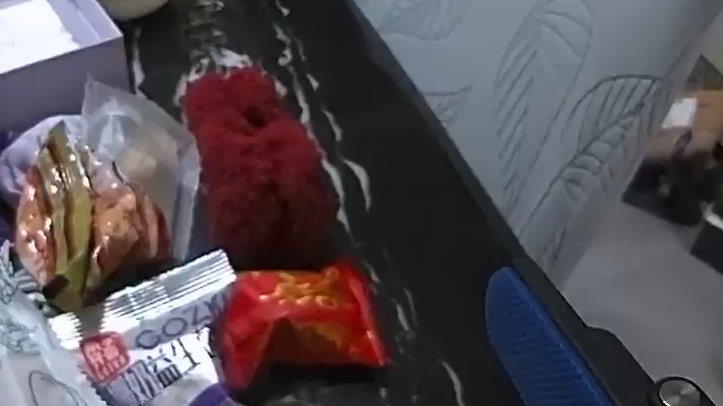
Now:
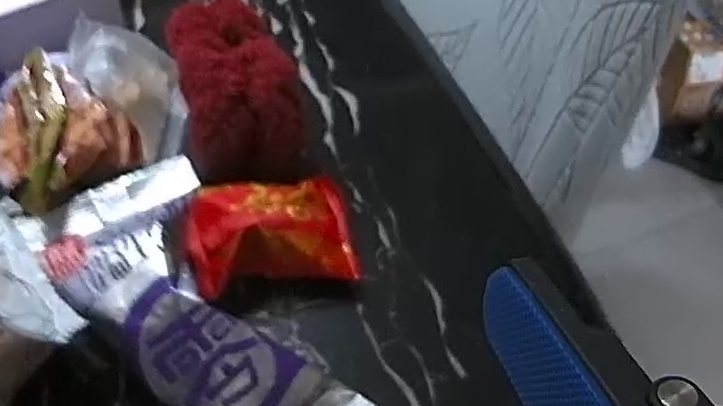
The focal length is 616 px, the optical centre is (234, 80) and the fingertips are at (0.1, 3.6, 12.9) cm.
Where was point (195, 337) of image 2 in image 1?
out of view
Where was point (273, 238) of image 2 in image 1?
[303, 330]
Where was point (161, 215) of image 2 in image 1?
[204, 316]
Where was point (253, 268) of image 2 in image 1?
[281, 357]
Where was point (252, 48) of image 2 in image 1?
[278, 131]
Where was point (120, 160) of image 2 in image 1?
[150, 250]
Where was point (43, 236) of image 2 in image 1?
[79, 334]
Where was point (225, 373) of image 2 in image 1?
out of view
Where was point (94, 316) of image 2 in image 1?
out of view
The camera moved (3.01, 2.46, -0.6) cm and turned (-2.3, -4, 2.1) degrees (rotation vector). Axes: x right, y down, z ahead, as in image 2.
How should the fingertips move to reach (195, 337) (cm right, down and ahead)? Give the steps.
In image 1: out of view, so can't triangulate
Estimated depth ≈ 16.5 cm
Right of the camera ≈ -1.1 cm
Down from the camera ≈ 7.3 cm
Offset = (right, down, depth) − fingertips = (-1.1, 7.3, 16.5) − (0.1, 3.6, 12.9) = (-1.2, 3.7, 3.6) cm
Between the fingers? no
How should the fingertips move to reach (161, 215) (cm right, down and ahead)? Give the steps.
In image 1: (204, 316)
Lens distortion: small
With the camera's turn undone = (204, 316) rotated by (2.3, 4, -2.1) degrees = (255, 288)
Disparity in x = 255 − 161 = 94 px
Pixels from centre = 255 − 234 = 21 px
Depth = (focal length × move right − pixels from centre × move ahead) ÷ disparity = (616 × 3.01 − 21 × (-0.6)) ÷ 94 = (1854.16 − (-12.6)) ÷ 94 = 1866.76 ÷ 94 = 19.9 cm
Right of the camera ≈ -2.4 cm
Down from the camera ≈ 4.5 cm
Offset = (right, down, depth) − fingertips = (-2.4, 4.5, 19.9) − (0.1, 3.6, 12.9) = (-2.5, 0.9, 7.0) cm
Between the fingers? no
